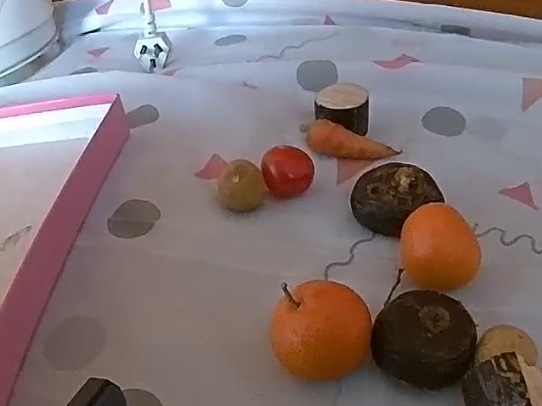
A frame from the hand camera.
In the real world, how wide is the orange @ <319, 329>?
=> Around 0.039 m.
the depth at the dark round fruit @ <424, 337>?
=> Around 0.197 m.
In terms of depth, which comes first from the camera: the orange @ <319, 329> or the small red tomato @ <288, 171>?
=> The orange.
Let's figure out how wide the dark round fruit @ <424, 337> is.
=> Around 0.041 m.
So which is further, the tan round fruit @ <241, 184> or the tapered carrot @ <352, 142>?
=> The tapered carrot.
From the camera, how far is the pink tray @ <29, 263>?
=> Around 0.207 m.
